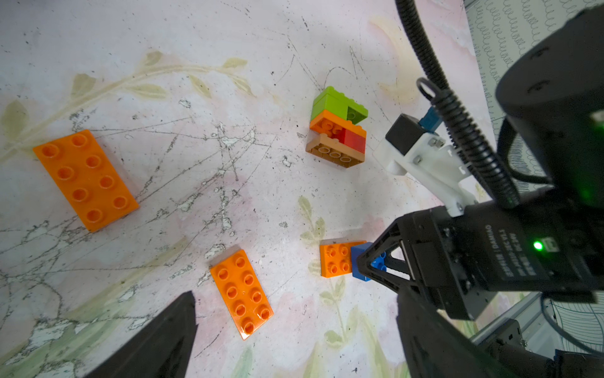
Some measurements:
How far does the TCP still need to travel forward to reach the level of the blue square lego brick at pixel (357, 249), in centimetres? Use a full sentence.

Only counting the approach direction, the blue square lego brick at pixel (357, 249) is forward of the fingertip plane by 11.8 centimetres.

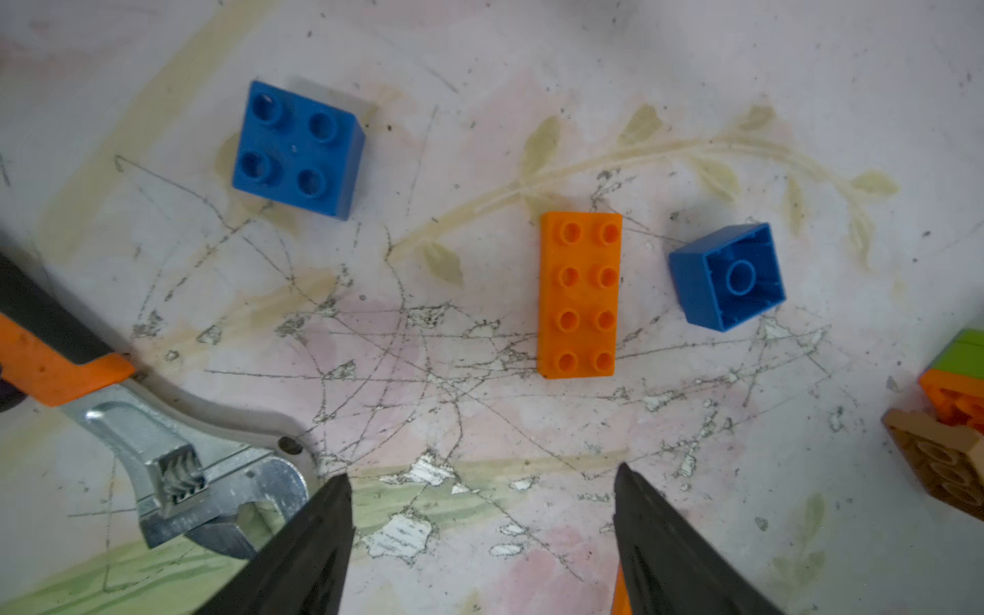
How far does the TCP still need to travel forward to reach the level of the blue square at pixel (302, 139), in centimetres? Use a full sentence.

Only counting the approach direction, the blue square at pixel (302, 139) is forward of the fingertip plane by 5.5 centimetres.

